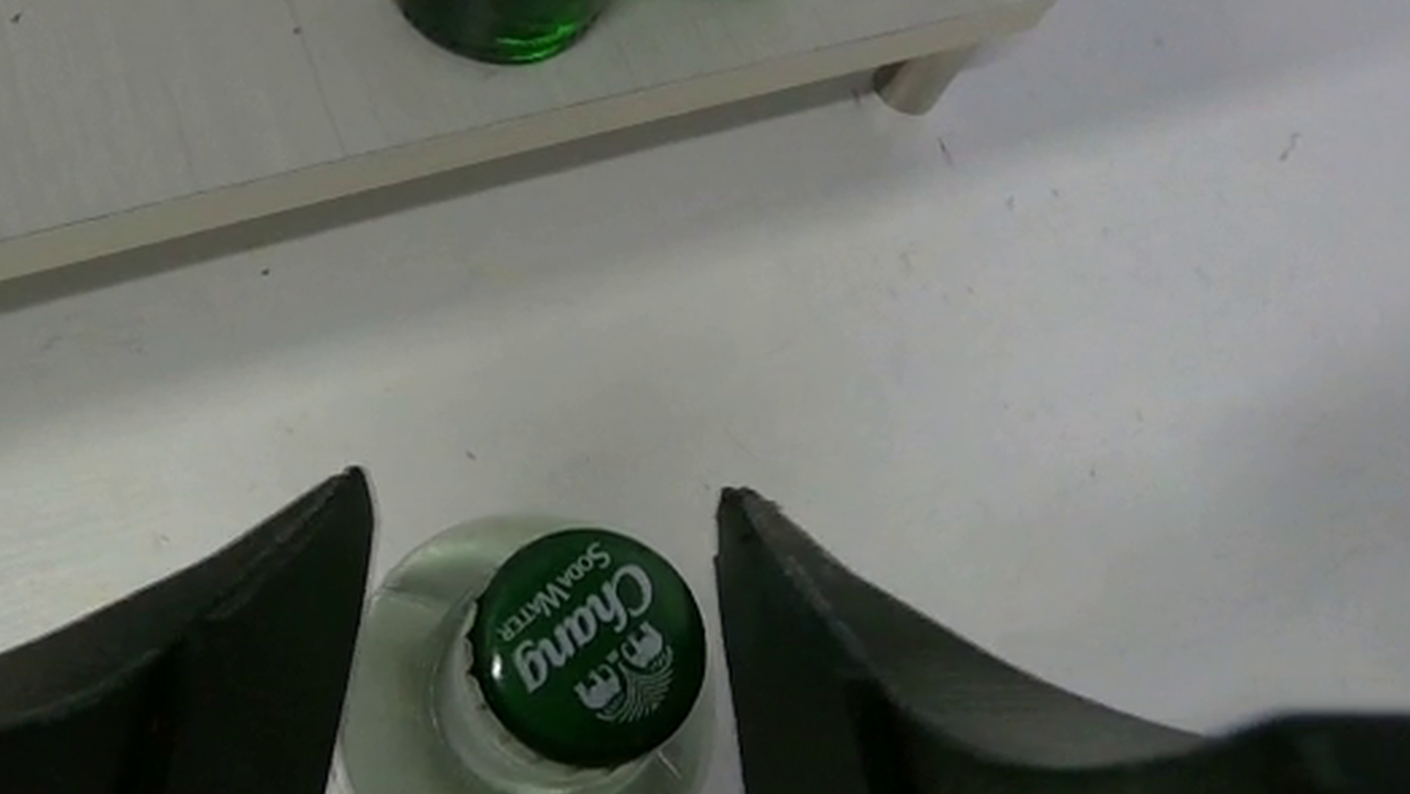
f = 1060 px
What does the green cap measure across? Tell me briefly.
About 27mm.

What is the depth value of the green cap? Answer in a sentence.
It's roughly 117mm from the lens.

